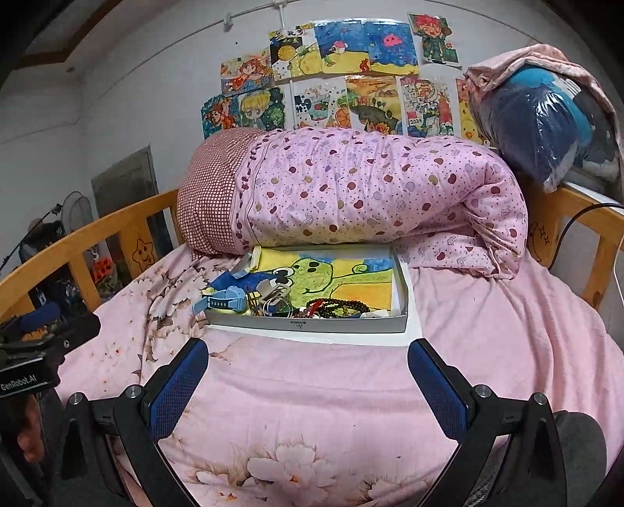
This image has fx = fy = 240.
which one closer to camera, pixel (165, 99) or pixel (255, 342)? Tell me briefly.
Looks like pixel (255, 342).

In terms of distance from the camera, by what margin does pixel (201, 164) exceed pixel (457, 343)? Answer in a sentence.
Pixel (201, 164) sits 13.4 inches further back.

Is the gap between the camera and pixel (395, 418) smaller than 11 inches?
Yes

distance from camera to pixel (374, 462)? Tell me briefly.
About 6.7 inches.

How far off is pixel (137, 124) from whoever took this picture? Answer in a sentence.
I'd estimate 43.1 inches.

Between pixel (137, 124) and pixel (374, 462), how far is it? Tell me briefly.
77.0 inches or so.

